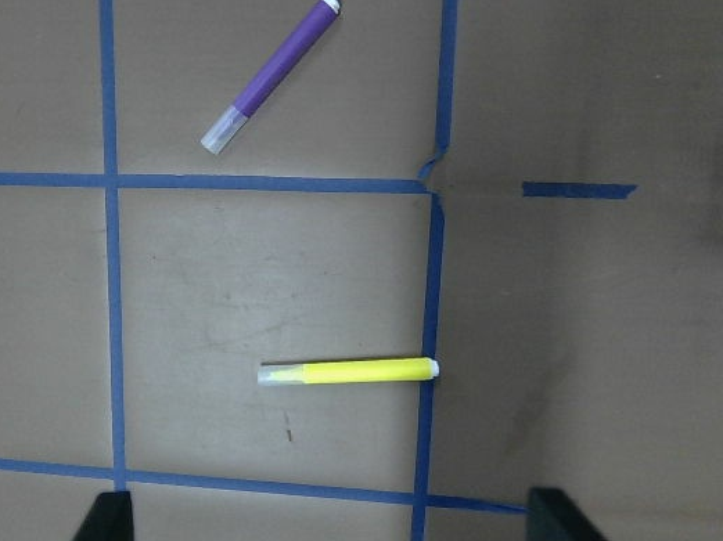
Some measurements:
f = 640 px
What forward distance along the approach axis separates the fingertips from the purple pen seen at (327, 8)? Round it. Reply in plain English. Around 0.29 m to go.
Looking at the wrist feed, should the fingers be moved up or down to point at the purple pen? Reply in plain English. It has to go up to point at the purple pen.
